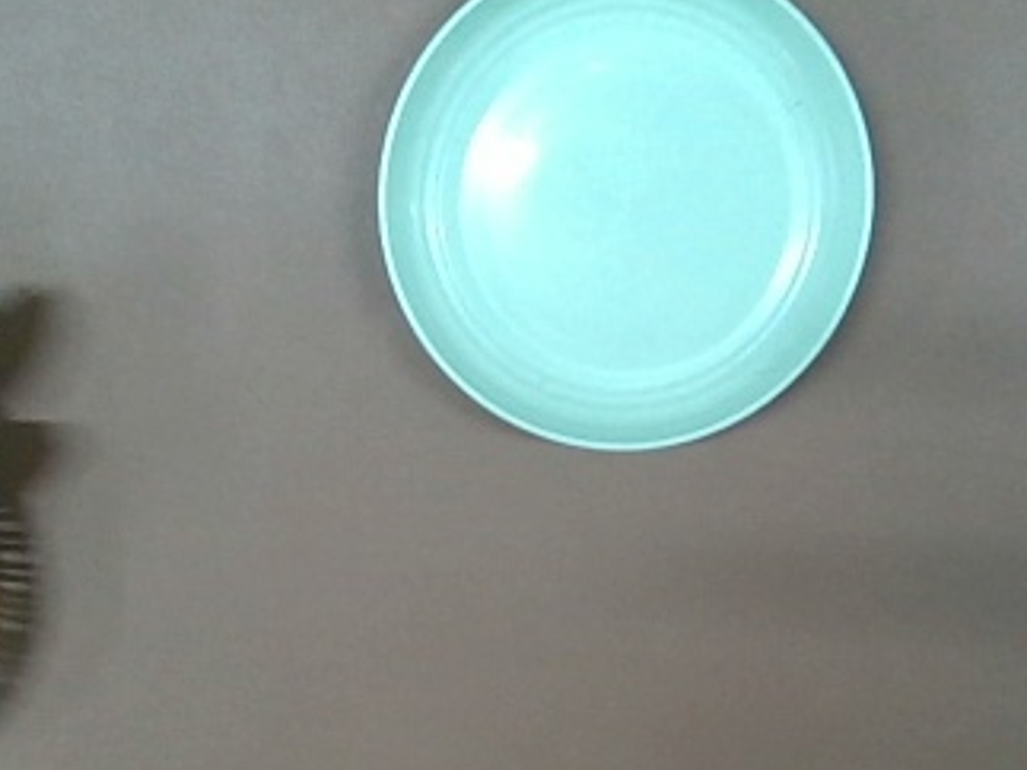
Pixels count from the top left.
**Question:** Set the gripper width for the plate at (x=627, y=163): how wide is it?
(a) 0.80 meters
(b) 0.40 meters
(c) 0.20 meters
**Answer:** c

**Question:** what depth is the plate at (x=627, y=163) at
(a) 2.16 meters
(b) 1.05 meters
(c) 0.51 meters
(d) 0.25 meters
**Answer:** c

